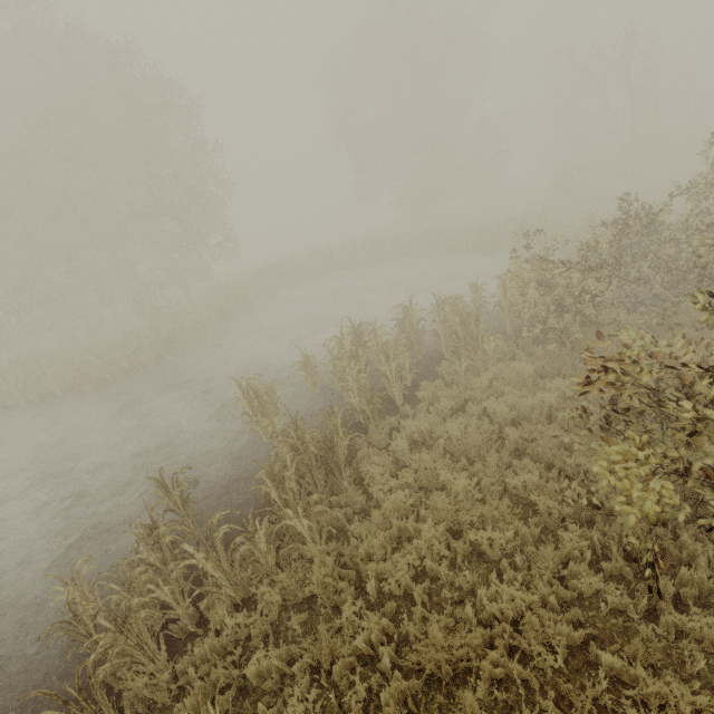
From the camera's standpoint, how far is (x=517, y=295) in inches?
360

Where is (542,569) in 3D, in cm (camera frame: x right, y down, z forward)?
(249, 284, 478)

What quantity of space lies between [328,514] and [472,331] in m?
6.47

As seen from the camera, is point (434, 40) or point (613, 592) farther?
point (434, 40)

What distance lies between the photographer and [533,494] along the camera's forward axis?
6016 mm

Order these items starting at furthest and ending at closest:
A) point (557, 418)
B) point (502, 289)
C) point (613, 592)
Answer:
point (502, 289), point (557, 418), point (613, 592)

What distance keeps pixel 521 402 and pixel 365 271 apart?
767 inches

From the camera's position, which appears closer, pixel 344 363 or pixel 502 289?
pixel 344 363

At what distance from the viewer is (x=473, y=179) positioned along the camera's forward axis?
1371 inches

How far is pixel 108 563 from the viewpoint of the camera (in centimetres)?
714

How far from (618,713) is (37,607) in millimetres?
9182

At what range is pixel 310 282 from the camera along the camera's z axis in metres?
26.5

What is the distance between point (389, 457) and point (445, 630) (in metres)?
3.17

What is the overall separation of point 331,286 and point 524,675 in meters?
22.0

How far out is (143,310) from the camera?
21203mm

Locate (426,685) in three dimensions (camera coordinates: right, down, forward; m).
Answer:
(0.83, 3.91, 4.25)

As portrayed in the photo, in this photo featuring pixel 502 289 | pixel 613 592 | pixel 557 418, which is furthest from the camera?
pixel 502 289

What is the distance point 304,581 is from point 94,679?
2705mm

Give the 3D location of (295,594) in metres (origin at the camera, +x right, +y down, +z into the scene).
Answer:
(-0.94, 3.58, 5.40)

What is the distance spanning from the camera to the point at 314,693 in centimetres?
407

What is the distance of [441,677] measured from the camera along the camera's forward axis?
4242mm

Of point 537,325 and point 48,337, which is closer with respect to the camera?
point 537,325

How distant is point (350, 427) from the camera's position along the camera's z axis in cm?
923
